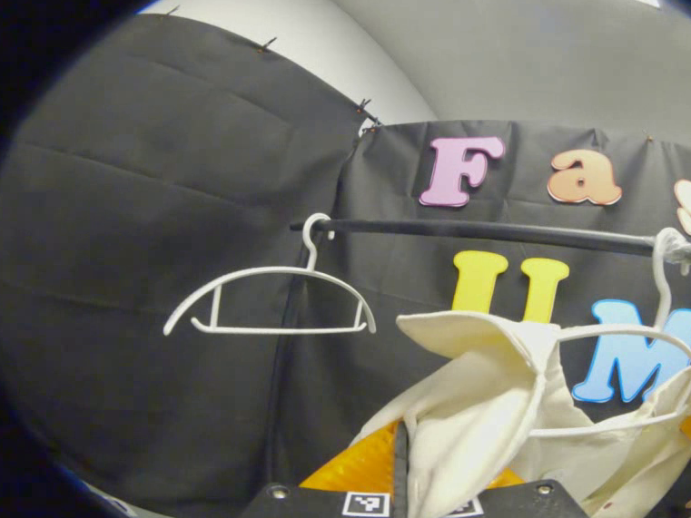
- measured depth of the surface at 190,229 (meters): 0.800
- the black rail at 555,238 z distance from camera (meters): 0.226
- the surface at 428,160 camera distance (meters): 1.036
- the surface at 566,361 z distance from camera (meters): 0.534
